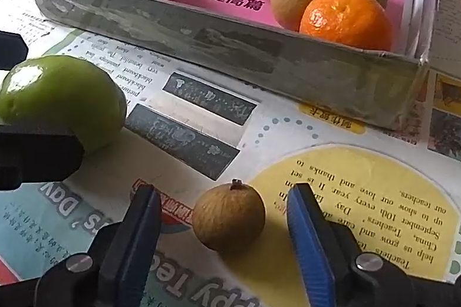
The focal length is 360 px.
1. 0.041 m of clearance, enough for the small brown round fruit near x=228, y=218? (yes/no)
yes
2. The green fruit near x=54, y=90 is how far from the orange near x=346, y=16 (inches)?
4.3 in or so.
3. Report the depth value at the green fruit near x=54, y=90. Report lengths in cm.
It's roughly 11.8 cm from the lens.
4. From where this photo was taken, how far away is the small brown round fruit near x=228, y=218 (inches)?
That's 4.1 in.
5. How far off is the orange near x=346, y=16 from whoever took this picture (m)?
0.129 m or so.
